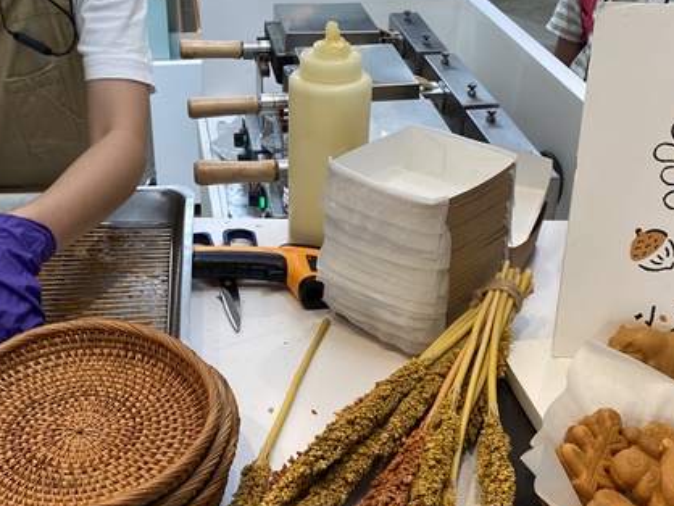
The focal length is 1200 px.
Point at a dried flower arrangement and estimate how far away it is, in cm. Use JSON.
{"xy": [400, 489], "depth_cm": 84.8}
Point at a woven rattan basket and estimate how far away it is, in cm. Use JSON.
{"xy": [71, 426], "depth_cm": 83.2}
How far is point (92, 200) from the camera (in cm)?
108.6
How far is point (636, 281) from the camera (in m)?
0.967
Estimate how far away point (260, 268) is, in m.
1.122
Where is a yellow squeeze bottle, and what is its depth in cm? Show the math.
Position in the image: (323, 124)
Endpoints: (300, 244), (336, 23)
Span in the image = √((336 − 300)² + (244 − 23)²) = 224 px
Physical span ≈ 20.8 cm
Depth = focal length × physical span ÷ span in the image = 1200 × 20.8 ÷ 224 = 111.4 cm
